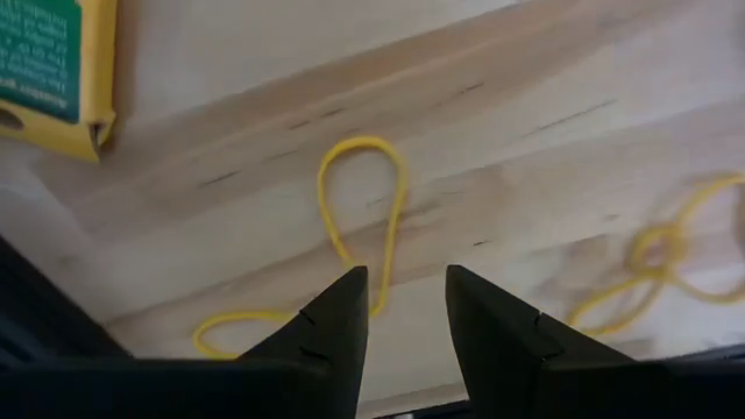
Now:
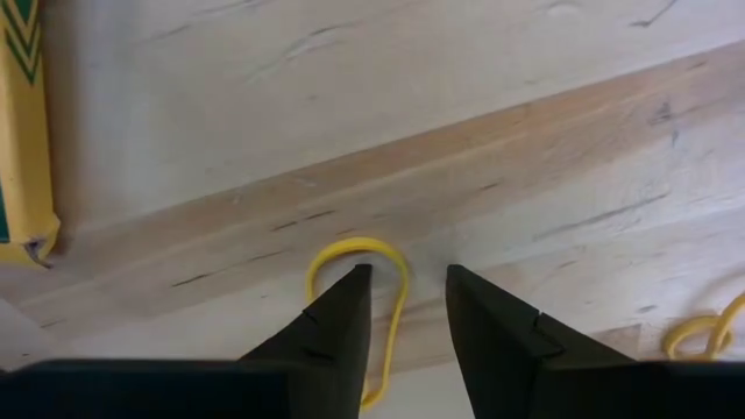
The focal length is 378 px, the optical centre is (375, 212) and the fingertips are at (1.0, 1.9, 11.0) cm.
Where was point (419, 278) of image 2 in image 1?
[415, 179]
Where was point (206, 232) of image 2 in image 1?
[233, 130]
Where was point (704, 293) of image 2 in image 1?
[659, 202]
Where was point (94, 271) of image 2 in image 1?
[135, 170]
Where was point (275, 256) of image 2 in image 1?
[291, 155]
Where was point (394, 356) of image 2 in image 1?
[392, 265]
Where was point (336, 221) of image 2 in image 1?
[345, 119]
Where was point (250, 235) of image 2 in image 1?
[270, 134]
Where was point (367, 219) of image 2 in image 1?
[371, 117]
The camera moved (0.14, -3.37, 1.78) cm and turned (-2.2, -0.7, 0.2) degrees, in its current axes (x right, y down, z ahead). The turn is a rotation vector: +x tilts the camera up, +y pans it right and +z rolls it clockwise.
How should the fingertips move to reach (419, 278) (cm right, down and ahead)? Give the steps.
Match in image 1: (415, 179)
Lens distortion: small
With the camera's turn undone = (415, 179) rotated by (2.2, 0.7, -0.2) degrees = (420, 164)
Shift in y = 164 − 278 = -114 px
Pixels from centre = 164 − 212 = -48 px
Depth = (focal length × move down − pixels from centre × move ahead) ÷ shift = (378 × (-3.37) − (-48) × 1.78) ÷ (-114) = (-1273.86 − (-85.44)) ÷ (-114) = -1188.42 ÷ (-114) = 10.4 cm
Right of the camera = (x − centre x) × depth ÷ focal length = (419 − 375) × 10.4 ÷ 378 = 1.2 cm
Down from the camera = (y − centre y) × depth ÷ focal length = (278 − 212) × 10.4 ÷ 378 = 1.8 cm
Offset = (right, down, depth) − fingertips = (1.2, 1.8, 10.4) − (1.0, 1.9, 11.0) = (0.2, -0.1, -0.6) cm
Is that point where the fingertips would close? yes
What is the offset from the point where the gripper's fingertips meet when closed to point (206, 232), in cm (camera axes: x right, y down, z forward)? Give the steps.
Match in image 1: (233, 130)
Lens distortion: small
With the camera's turn undone = (233, 130) rotated by (2.2, 0.7, -0.2) degrees = (237, 116)
Shift in y = 116 − 232 = -116 px
Pixels from centre = 116 − 212 = -96 px
Depth = (focal length × move down − pixels from centre × move ahead) ÷ shift = (378 × (-3.37) − (-96) × 1.78) ÷ (-116) = (-1273.86 − (-170.88)) ÷ (-116) = -1102.98 ÷ (-116) = 9.5 cm
Right of the camera = (x − centre x) × depth ÷ focal length = (206 − 375) × 9.5 ÷ 378 = -4.2 cm
Down from the camera = (y − centre y) × depth ÷ focal length = (232 − 212) × 9.5 ÷ 378 = 0.5 cm
Offset = (right, down, depth) − fingertips = (-4.2, 0.5, 9.5) − (1.0, 1.9, 11.0) = (-5.2, -1.4, -1.5) cm
Is that point where the fingertips would close? no
